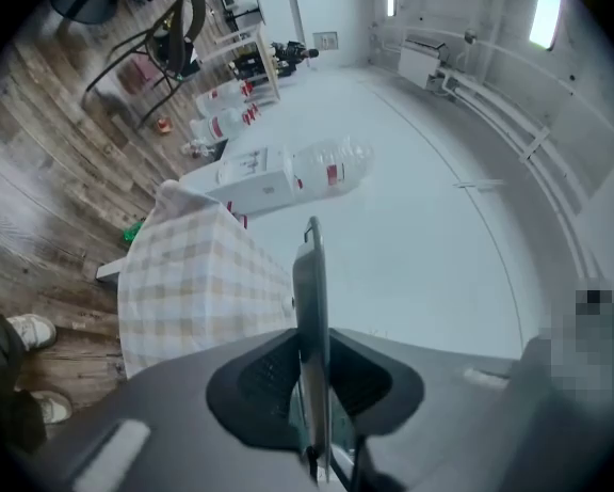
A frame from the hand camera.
Depth to the spot at pixel column 216, row 327, please. In inches, please. Round it. 10 inches.
Depth to the spot at pixel column 223, row 248, please. In inches, please. Round it. 12 inches.
Depth to the spot at pixel column 425, row 173, please. In inches, please. Round it. 40 inches.
